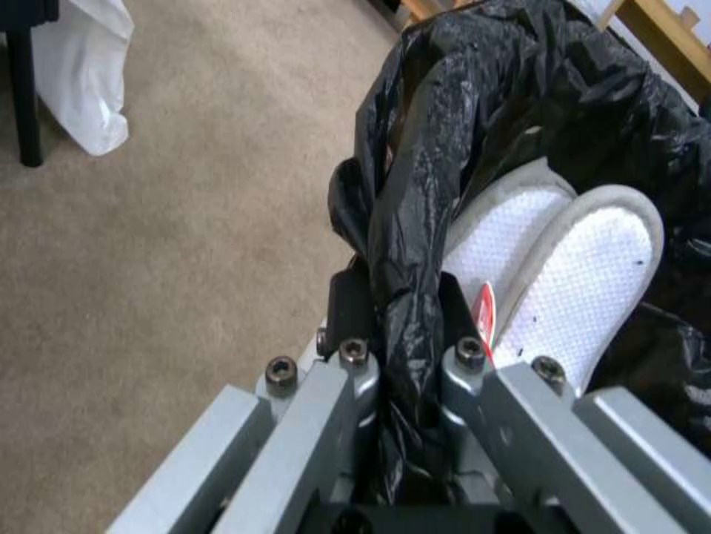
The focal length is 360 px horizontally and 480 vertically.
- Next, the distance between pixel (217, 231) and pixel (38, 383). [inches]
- around 12.4 inches
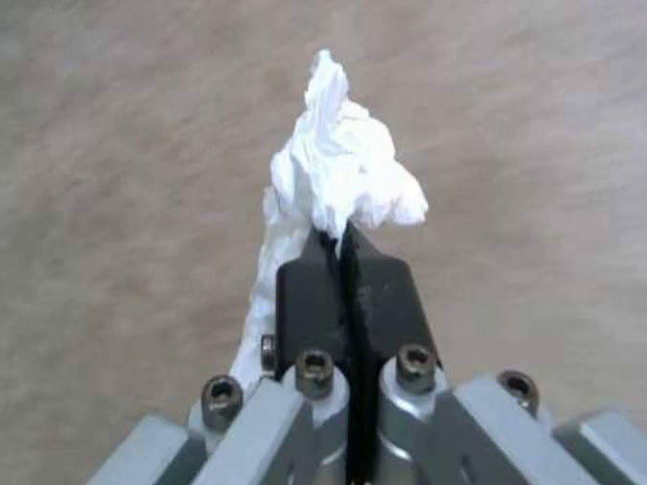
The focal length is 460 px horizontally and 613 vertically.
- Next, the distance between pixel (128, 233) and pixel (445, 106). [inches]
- around 9.2 inches
